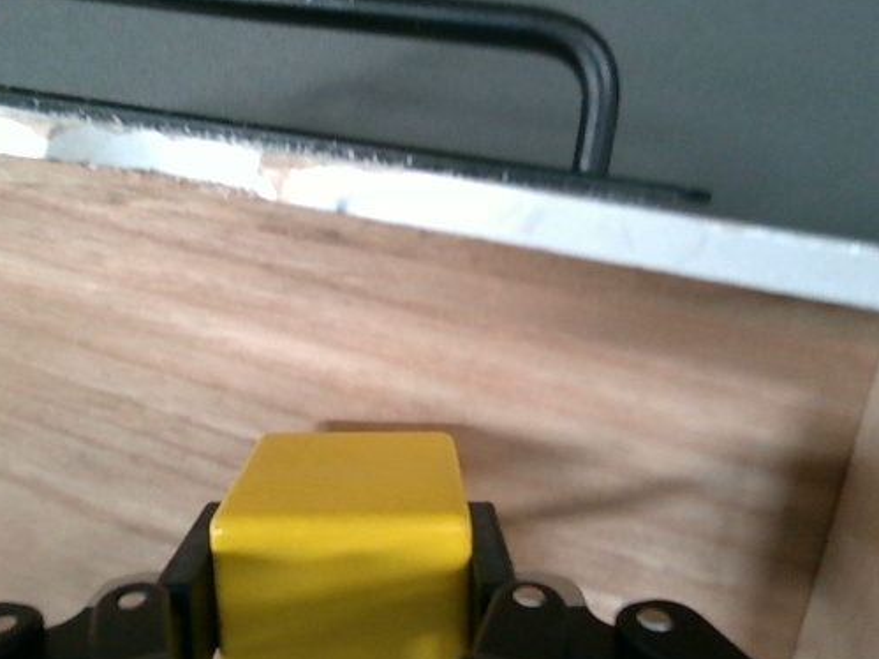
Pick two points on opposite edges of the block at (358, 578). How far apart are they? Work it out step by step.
True span: about 4.6 cm
Endpoints: (215, 578), (467, 578)
Apparent span = 467 - 215 = 252 px
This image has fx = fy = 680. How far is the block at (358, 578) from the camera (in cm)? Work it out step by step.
Depth = focal length * true span / apparent span = 680 * 4.6 / 252 = 12.4 cm
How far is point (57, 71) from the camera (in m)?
0.300
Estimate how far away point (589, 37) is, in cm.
13.1
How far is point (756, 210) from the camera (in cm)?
25.5
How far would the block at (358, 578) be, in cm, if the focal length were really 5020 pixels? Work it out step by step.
Depth = focal length * true span / apparent span = 5020 * 4.6 / 252 = 91.6 cm
